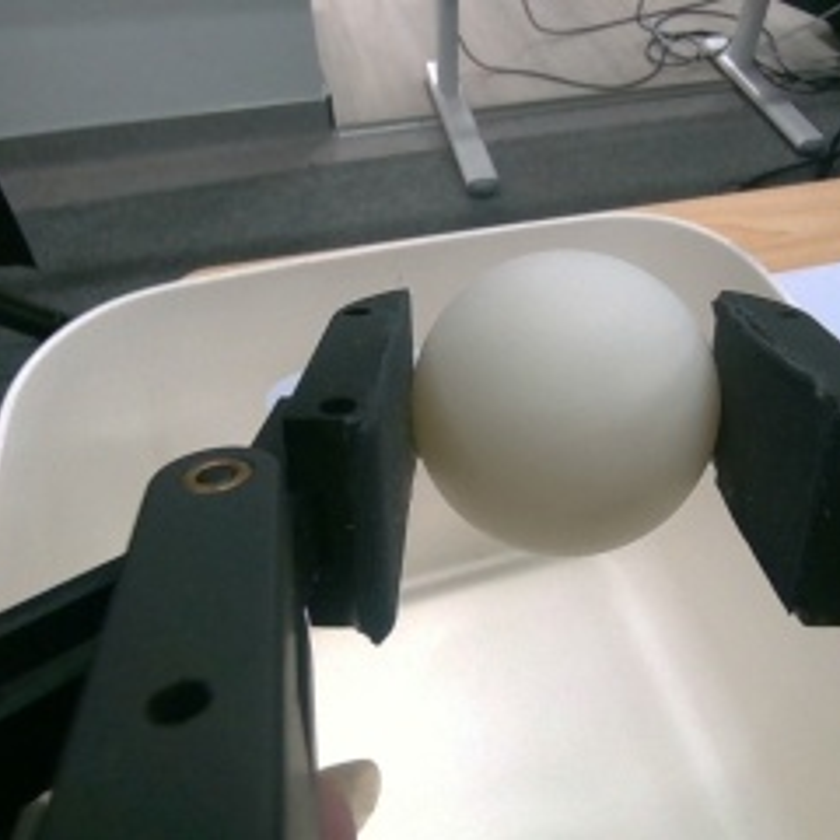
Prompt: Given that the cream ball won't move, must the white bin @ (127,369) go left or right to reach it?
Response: right

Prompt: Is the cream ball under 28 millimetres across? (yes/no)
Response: No.

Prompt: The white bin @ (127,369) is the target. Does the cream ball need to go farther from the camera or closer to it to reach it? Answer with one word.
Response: farther

